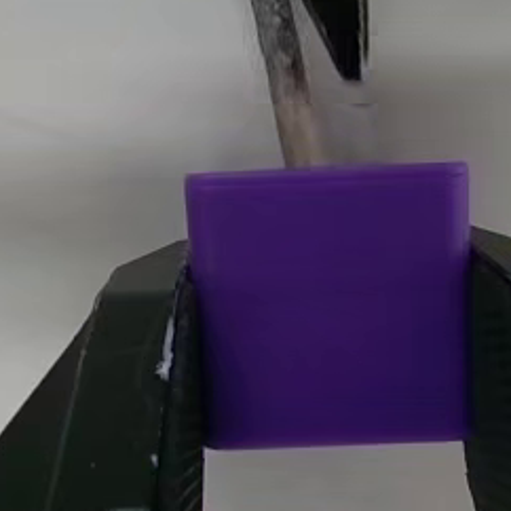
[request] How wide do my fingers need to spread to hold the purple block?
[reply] about 2.7 cm
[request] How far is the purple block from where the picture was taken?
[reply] about 8.3 cm
